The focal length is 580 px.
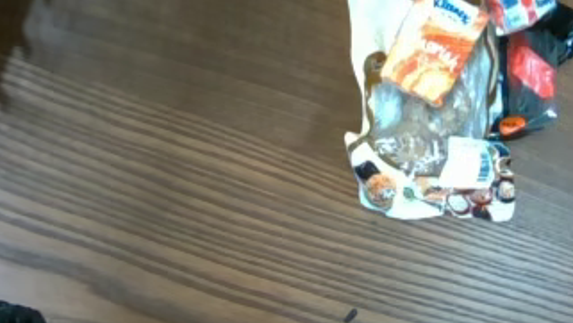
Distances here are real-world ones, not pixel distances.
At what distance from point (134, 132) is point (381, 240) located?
0.199m

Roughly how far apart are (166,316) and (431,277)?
0.670 feet

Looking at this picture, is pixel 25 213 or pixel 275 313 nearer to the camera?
pixel 25 213

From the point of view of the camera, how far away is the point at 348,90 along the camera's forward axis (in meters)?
0.436

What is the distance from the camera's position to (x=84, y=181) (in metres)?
0.396

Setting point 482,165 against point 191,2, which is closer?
point 191,2

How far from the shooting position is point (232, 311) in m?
0.423

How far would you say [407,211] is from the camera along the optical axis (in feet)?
1.408

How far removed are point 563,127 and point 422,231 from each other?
161 mm

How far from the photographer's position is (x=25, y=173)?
0.387m

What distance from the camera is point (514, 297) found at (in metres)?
0.481

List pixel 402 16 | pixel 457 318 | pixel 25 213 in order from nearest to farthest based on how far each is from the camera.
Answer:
pixel 25 213
pixel 402 16
pixel 457 318

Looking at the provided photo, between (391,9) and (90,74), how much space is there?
214 millimetres

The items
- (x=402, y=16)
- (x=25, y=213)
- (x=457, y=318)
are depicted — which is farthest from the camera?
(x=457, y=318)

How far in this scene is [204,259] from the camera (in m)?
0.417

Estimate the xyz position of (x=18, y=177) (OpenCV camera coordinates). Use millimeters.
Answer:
(-170, 10, 387)

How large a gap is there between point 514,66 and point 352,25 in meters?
0.139

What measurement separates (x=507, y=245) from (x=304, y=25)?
0.817 ft

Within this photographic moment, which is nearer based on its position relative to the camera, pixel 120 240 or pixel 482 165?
pixel 120 240

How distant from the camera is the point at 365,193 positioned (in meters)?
0.423

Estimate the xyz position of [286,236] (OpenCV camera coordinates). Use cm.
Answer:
(0.1, 5.5, 43.0)

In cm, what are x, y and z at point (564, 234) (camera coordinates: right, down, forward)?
(24.5, 6.5, 49.1)

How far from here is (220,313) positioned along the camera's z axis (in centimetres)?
42.1
